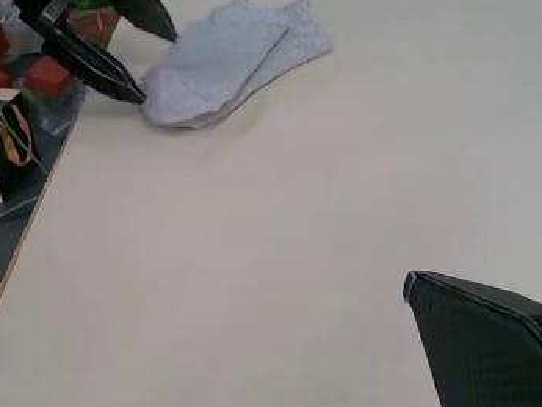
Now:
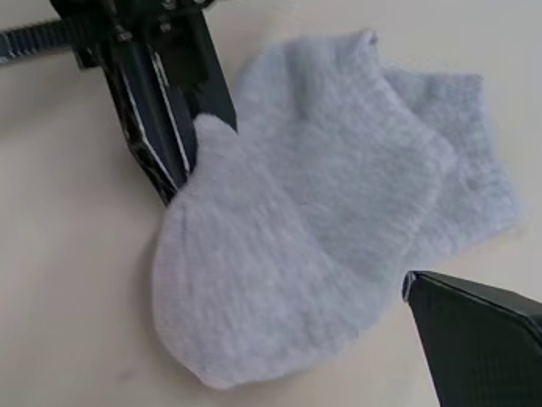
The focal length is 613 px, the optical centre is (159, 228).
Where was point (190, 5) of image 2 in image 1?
moved
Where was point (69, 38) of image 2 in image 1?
moved
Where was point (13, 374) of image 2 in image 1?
out of view
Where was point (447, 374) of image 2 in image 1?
on the gripper
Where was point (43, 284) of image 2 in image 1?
out of view
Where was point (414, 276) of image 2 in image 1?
on the gripper
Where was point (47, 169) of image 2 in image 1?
out of view
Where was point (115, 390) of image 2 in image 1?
out of view
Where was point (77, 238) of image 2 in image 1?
out of view
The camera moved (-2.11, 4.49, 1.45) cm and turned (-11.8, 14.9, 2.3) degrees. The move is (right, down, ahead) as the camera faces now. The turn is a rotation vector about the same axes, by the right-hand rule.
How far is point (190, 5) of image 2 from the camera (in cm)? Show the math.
In image 1: it moved, so can't triangulate
Depth ≈ 17.1 cm
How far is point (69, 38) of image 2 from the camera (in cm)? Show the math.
In image 1: it moved, so can't triangulate
Depth ≈ 19.3 cm
